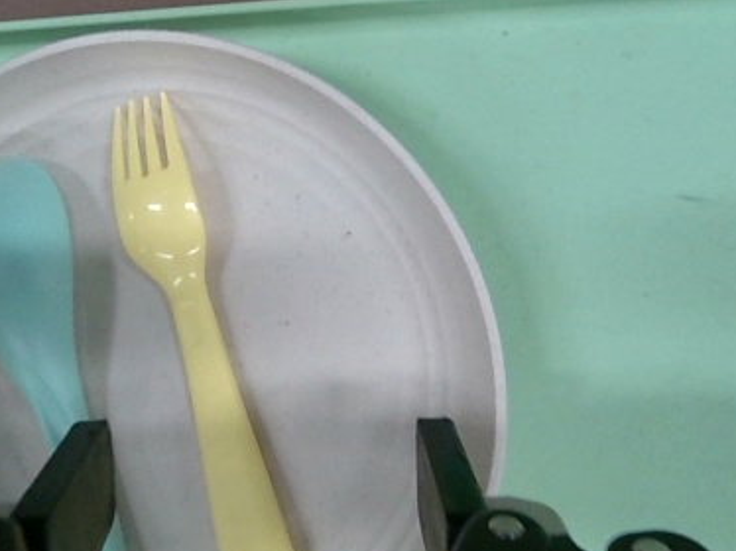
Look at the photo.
Q: Which way, left or right in the camera's view, would the fork near column 154, row 189 move if kicked on the side turned away from the spoon near column 14, row 239?
A: left
Q: Measuring how far the fork near column 154, row 189 is from the spoon near column 14, row 239, with the tape's end hooked on the fork near column 154, row 189, which way does the tape run across the photo: left or right?
A: left
